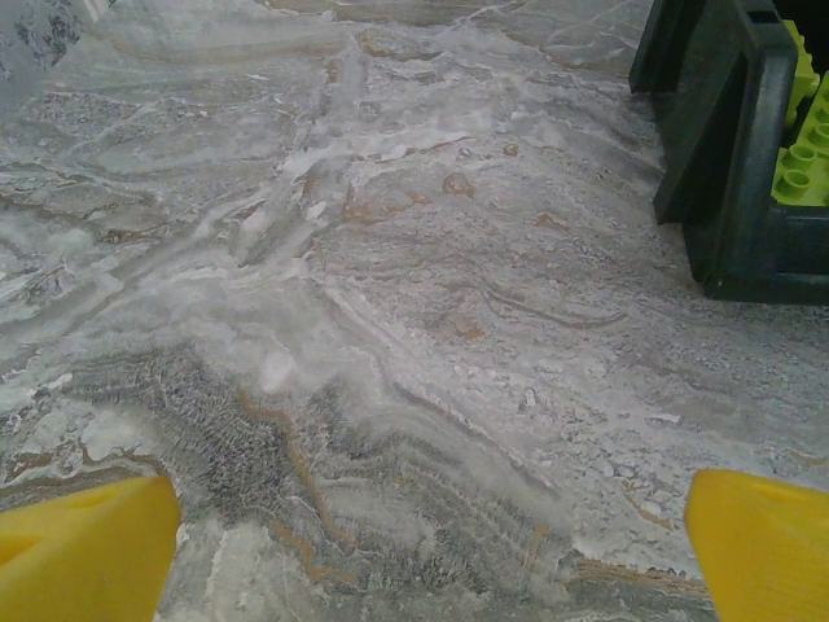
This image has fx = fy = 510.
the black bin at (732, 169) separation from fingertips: 12.5 cm
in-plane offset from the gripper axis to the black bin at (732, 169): right by 8.6 cm / up by 4.7 cm
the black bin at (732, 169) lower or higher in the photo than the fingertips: higher
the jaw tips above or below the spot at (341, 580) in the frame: above
